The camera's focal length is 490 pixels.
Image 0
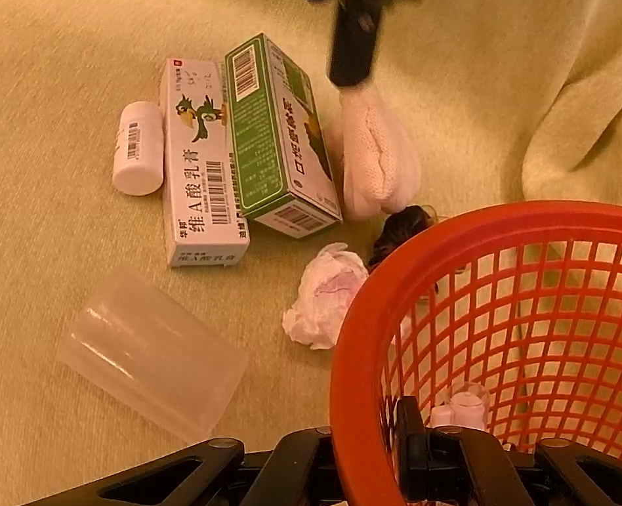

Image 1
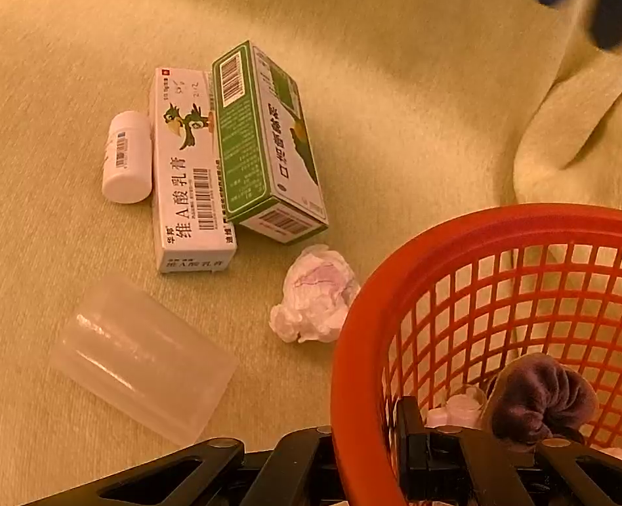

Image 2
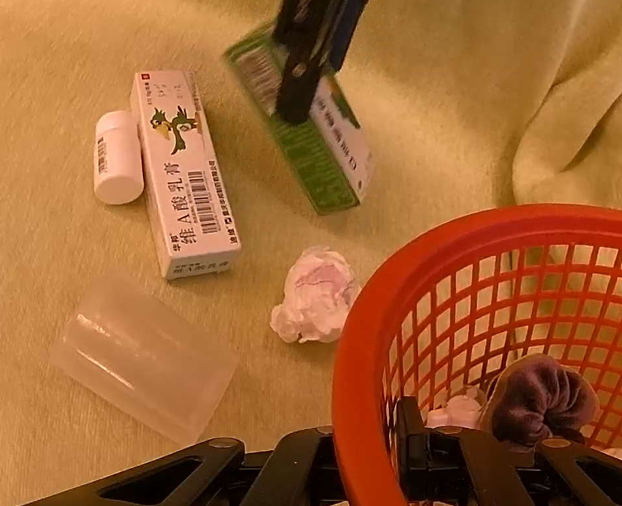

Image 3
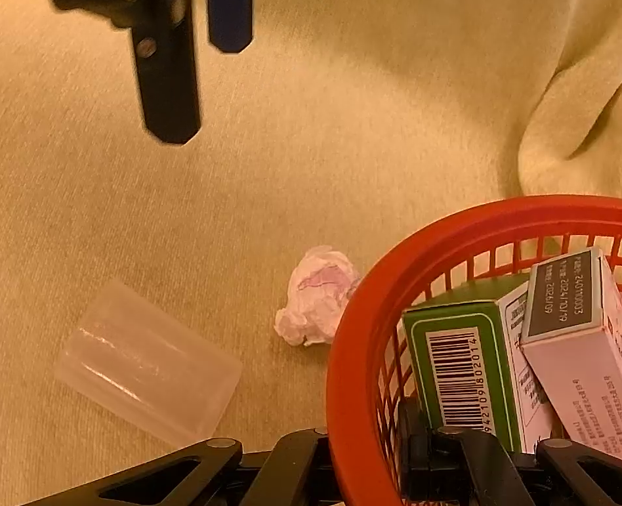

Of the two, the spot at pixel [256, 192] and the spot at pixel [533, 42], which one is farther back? spot at pixel [533, 42]
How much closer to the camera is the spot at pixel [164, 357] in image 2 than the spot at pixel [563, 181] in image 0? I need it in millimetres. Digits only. 131
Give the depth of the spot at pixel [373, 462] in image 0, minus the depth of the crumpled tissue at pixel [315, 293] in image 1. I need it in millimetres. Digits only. -135
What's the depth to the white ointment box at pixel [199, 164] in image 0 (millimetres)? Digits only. 221
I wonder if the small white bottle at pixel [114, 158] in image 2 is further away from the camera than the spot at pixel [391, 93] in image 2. Nope.
